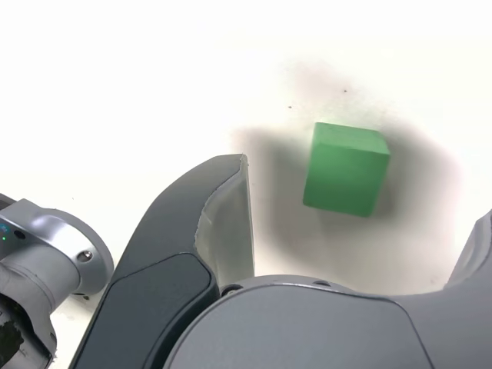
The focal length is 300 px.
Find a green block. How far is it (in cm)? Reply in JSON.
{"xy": [349, 161], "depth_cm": 15.8}
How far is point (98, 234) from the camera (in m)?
0.29
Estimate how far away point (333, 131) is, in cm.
18.0
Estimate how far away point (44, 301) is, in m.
0.25
